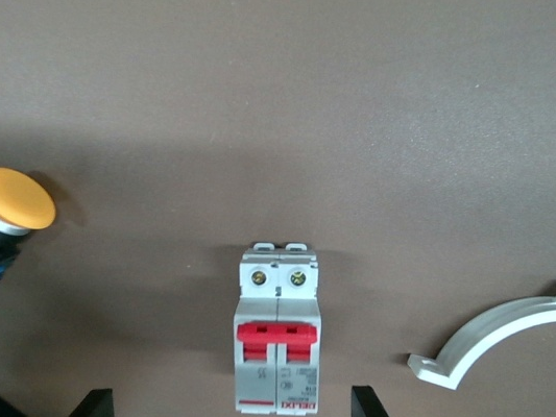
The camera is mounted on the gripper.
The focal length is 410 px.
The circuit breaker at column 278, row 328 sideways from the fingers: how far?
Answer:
0.018 metres to the right
